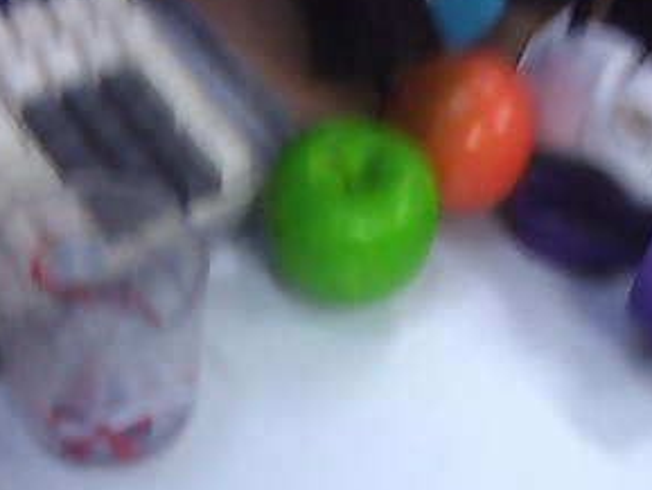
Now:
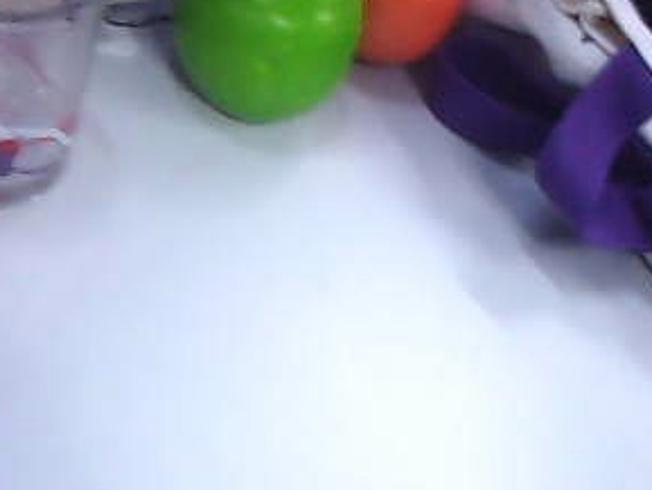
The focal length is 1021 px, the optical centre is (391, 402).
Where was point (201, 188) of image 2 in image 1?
[315, 389]
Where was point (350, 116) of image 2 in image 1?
[441, 273]
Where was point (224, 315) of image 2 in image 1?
out of view
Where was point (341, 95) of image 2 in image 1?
[430, 260]
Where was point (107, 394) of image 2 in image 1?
out of view
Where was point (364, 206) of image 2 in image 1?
[468, 367]
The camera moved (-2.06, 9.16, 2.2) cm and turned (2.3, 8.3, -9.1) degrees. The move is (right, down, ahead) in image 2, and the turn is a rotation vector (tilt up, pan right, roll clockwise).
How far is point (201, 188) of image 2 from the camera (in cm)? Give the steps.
Match in image 1: (315, 389)
Lens distortion: small
With the camera's turn undone = (315, 389) rotated by (-2.3, -8.3, 9.1) degrees = (164, 406)
Disparity in y = 406 − 188 = 218 px
Pixels from centre = 406 − 402 = 4 px
Depth = (focal length × move down − pixels from centre × move ahead) ÷ disparity = (1021 × 9.16 − 4 × 2.2) ÷ 218 = (9352.36 − 8.8) ÷ 218 = 9343.56 ÷ 218 = 42.9 cm
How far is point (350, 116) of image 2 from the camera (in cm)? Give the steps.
Match in image 1: (441, 273)
Lens distortion: small
With the camera's turn undone = (441, 273) rotated by (-2.3, -8.3, 9.1) degrees = (310, 312)
Disparity in y = 312 − 116 = 196 px
Pixels from centre = 312 − 402 = -90 px
Depth = (focal length × move down − pixels from centre × move ahead) ÷ disparity = (1021 × 9.16 − (-90) × 2.2) ÷ 196 = (9352.36 − (-198)) ÷ 196 = 9550.36 ÷ 196 = 48.7 cm
